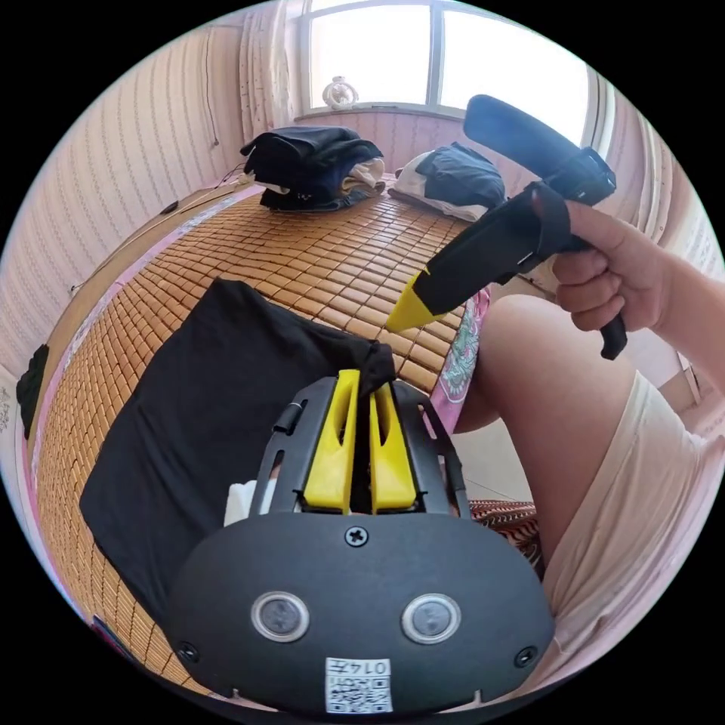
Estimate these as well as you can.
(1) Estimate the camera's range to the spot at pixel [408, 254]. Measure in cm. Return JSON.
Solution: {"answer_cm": 33.6}
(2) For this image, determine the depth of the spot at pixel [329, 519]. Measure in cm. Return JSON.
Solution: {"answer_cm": 4.9}
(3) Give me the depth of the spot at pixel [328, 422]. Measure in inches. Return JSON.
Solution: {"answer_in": 3.4}
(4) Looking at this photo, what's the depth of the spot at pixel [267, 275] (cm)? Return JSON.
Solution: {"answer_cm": 30.7}
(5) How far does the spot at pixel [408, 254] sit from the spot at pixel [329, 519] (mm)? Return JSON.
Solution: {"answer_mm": 387}
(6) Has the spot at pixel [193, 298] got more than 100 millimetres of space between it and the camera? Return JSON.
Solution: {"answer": true}
